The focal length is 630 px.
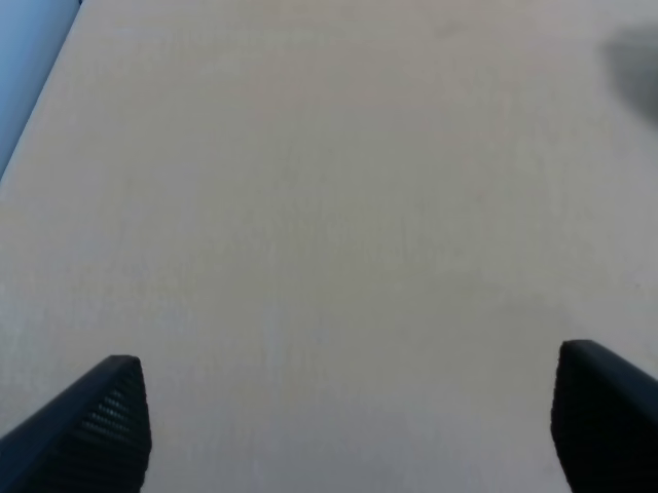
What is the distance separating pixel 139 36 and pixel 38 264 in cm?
23.1

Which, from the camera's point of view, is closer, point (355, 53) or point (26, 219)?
point (26, 219)

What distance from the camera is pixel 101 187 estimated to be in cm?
44.9

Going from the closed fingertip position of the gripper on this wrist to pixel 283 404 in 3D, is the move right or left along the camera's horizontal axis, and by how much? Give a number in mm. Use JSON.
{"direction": "left", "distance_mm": 32}

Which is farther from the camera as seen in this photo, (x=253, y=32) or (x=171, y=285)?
(x=253, y=32)

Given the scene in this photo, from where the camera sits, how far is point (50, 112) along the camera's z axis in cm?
49.0

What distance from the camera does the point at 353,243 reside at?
0.424 meters

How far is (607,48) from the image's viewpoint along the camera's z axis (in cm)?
53.8

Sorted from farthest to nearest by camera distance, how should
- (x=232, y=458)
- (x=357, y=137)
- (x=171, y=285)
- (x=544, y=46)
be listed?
(x=544, y=46)
(x=357, y=137)
(x=171, y=285)
(x=232, y=458)

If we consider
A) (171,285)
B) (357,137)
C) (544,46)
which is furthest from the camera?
(544,46)

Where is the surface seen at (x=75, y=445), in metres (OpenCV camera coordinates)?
(-0.045, 0.034, 0.110)

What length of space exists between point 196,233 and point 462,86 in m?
0.245

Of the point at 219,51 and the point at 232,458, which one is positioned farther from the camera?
the point at 219,51

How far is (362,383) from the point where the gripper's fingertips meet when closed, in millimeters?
256

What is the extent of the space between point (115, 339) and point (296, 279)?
0.383 ft

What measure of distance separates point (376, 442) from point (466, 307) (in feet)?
0.342

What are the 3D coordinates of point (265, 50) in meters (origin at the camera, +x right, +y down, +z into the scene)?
(-0.056, -0.166, 0.531)

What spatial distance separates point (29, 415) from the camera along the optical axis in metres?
0.097

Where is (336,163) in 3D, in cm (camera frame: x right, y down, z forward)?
(0.4, -6.2, 46.3)

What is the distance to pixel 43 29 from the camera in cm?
52.4

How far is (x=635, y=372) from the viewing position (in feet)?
0.362

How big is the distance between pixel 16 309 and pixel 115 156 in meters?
0.132

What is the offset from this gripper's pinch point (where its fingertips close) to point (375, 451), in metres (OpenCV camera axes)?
(0.021, 0.085, 0.229)

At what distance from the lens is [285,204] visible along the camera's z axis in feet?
1.449

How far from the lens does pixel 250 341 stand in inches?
15.13

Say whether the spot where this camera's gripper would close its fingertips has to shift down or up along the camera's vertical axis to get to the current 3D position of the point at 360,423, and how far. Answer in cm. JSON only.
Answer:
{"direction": "down", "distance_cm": 7.2}

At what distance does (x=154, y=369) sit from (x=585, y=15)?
0.471 m
